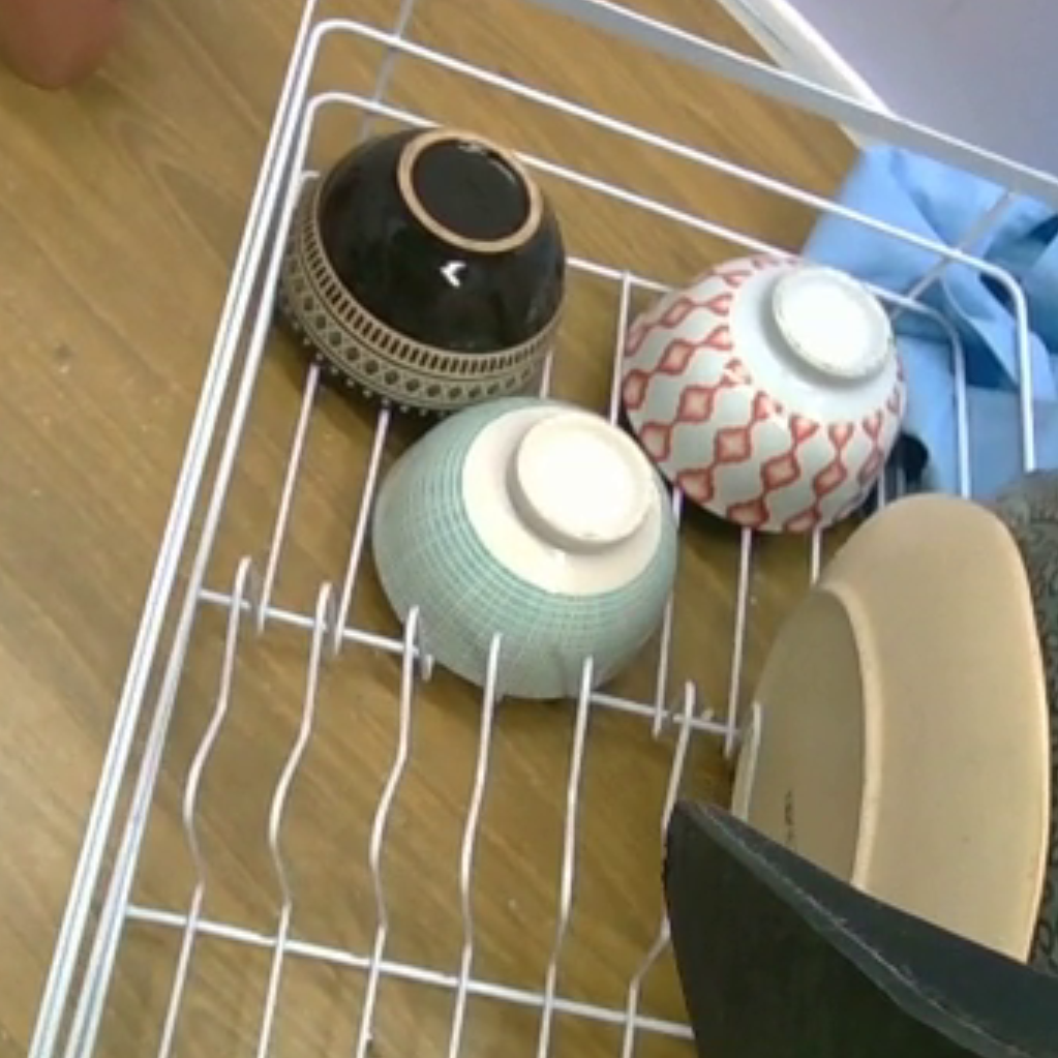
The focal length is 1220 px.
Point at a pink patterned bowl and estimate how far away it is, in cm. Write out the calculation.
Pixel: (764, 389)
Endpoints: (622, 394), (901, 394)
Apparent size = 901 − 622 = 279 px
Physical size ≈ 10.3 cm
Depth = focal length × physical size ÷ apparent size = 1220 × 10.3 ÷ 279 = 45.0 cm
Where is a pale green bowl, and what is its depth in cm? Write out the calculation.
Pixel: (529, 544)
Endpoints: (438, 429), (625, 669)
Apparent size = √((625 − 438)² + (669 − 429)²) = 304 px
Physical size ≈ 10.4 cm
Depth = focal length × physical size ÷ apparent size = 1220 × 10.4 ÷ 304 = 41.7 cm
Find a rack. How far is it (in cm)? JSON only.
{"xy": [175, 854], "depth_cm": 40.1}
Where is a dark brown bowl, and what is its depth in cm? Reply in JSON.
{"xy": [426, 268], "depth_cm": 41.4}
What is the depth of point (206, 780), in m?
0.411
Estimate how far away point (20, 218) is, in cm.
46.0
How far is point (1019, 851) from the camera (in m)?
0.256
